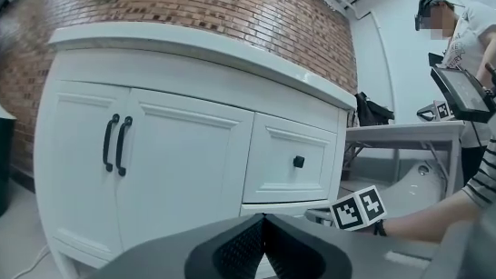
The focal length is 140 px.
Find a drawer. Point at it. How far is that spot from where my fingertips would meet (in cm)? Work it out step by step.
Where the fingertips would meet: at (273, 211), depth ≈ 11.0 cm
Drawer: at (275, 177), depth ≈ 34.6 cm
Forward = object depth - fingertip depth = 34.6 - 11.0 = 23.6 cm
Right of the fingertips ≈ 2.1 cm
Down from the fingertips ≈ 2.2 cm
Distance = sqrt(forward^2 + right^2 + down^2) = sqrt(23.6^2 + 2.1^2 + 2.2^2) = 23.8 cm
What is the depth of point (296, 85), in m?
0.347
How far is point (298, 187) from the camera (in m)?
0.371
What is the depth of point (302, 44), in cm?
94.2
